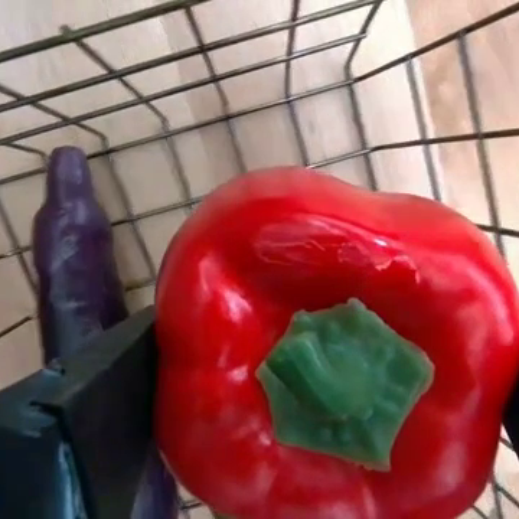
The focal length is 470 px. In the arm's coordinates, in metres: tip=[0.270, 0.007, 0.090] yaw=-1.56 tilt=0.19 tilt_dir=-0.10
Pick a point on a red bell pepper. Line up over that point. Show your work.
Red bell pepper: at (338, 300)
Spot straight below the gripper: (326, 338)
Gap right in the image ≈ -0.001 m
Gap up in the image ≈ 0.016 m
Image right, in the arm's axes = (cos(yaw), sin(yaw)) = (cos(-1.56), sin(-1.56)) = (0.011, -1.000)
Image up, in the arm's axes = (-sin(yaw), cos(yaw)) = (1.000, 0.011)
Move = gap right × image right + gap up × image up = -0.001 × (0.011, -1.000) + 0.016 × (1.000, 0.011) = (0.016, 0.001) m
New position = tip + move = (0.270, 0.007) + (0.016, 0.001) = (0.286, 0.008) m
Distance to move = √(0.016² + 0.001²) = 0.016 m
Already lined up (within 0.02 m)? 0.016 < 0.02, so yes
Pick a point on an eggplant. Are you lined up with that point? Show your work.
Eggplant: at (82, 302)
Spot straight below the gripper: (326, 338)
Gap right in the image ≈ -0.081 m
Gap up in the image ≈ -0.007 m, after correcting for the viewing angle (in raw pixels, the point is above the landing spot)
Image right, in the arm's axes = (cos(yaw), sin(yaw)) = (cos(-1.56), sin(-1.56)) = (0.011, -1.000)
Image up, in the arm's axes = (-sin(yaw), cos(yaw)) = (1.000, 0.011)
Move = gap right × image right + gap up × image up = -0.081 × (0.011, -1.000) + (-0.007) × (1.000, 0.011) = (-0.008, 0.081) m
New position = tip + move = (0.270, 0.007) + (-0.008, 0.081) = (0.262, 0.088) m
Distance to move = √((-0.008)² + 0.081²) = 0.081 m
Lined up (within 0.02 m)? 0.081 ≥ 0.02, so no
